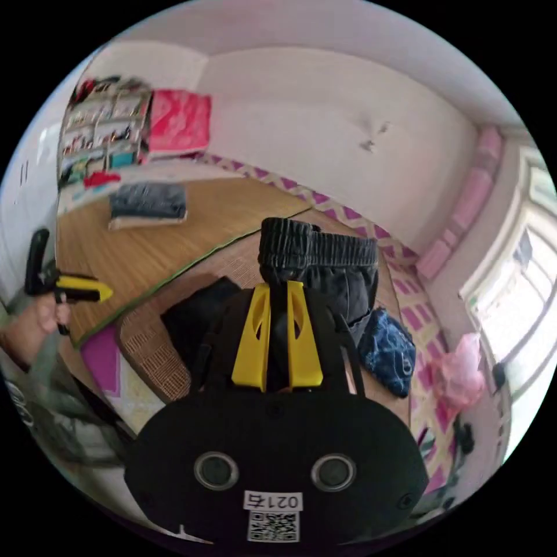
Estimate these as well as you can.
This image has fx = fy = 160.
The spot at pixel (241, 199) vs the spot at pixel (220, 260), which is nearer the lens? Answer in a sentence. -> The spot at pixel (220, 260) is nearer the lens.
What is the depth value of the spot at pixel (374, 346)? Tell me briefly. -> About 1.8 feet.
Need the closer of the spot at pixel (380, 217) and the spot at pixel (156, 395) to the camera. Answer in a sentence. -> The spot at pixel (156, 395) is the nearer one.
